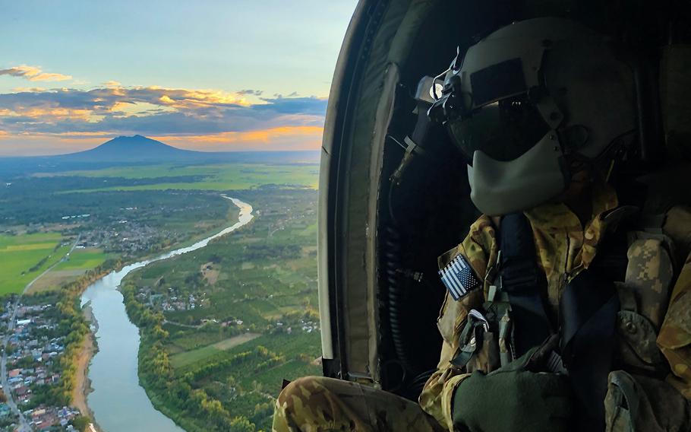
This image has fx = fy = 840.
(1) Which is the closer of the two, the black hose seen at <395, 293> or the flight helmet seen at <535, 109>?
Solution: flight helmet
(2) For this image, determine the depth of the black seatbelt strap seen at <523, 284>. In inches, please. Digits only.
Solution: 52.0
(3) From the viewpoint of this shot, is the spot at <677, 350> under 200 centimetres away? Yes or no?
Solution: Yes
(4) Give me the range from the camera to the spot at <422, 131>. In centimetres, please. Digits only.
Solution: 150.7
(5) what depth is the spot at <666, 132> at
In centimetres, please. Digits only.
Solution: 123.9
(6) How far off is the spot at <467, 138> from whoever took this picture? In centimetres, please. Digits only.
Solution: 133.2
